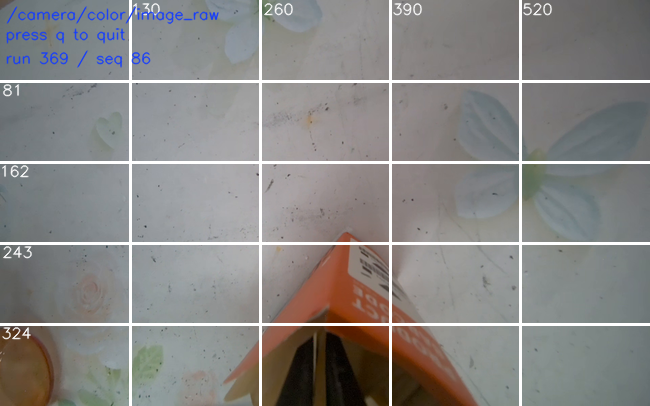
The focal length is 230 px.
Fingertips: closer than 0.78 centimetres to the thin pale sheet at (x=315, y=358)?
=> No.
